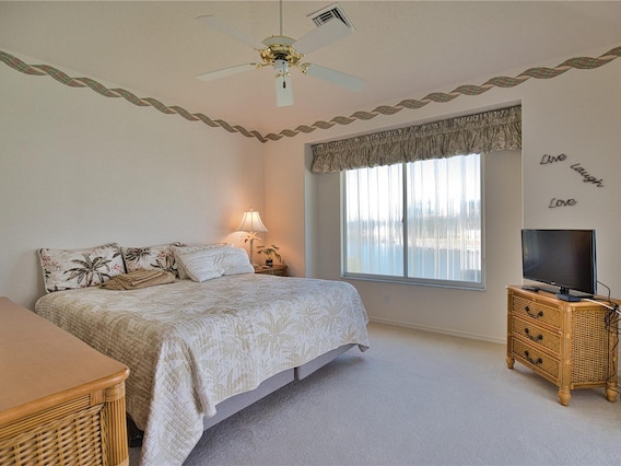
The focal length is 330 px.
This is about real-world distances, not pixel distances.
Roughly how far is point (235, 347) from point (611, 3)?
126 inches

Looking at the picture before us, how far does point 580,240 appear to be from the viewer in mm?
2192

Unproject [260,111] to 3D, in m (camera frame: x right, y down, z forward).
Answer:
(-0.61, -1.51, 4.11)

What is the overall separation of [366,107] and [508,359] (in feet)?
9.77

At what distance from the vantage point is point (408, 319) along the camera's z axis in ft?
12.8

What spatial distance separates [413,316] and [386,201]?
1.42 m

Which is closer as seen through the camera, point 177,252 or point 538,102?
point 538,102

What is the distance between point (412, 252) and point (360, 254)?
73 cm

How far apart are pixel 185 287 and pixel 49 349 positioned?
168cm

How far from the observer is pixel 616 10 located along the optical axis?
84.1 inches

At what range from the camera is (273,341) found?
2119 mm

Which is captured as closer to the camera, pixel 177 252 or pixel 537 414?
pixel 537 414

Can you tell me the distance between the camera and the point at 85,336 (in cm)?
206

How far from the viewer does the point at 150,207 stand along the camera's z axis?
3.67 meters

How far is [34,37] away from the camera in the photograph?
2.61 meters

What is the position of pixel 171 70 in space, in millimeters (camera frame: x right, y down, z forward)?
(-1273, -1488, 3080)

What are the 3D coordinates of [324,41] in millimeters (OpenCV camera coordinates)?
(80, -1091, 1881)

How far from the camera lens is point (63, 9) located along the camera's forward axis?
2294mm

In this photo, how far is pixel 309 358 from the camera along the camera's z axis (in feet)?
7.75

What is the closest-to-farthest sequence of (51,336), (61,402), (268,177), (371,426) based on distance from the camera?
(61,402) < (51,336) < (371,426) < (268,177)

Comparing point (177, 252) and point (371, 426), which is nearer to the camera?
point (371, 426)

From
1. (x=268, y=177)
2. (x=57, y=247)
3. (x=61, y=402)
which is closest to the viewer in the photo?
(x=61, y=402)

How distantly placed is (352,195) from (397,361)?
2.25 metres
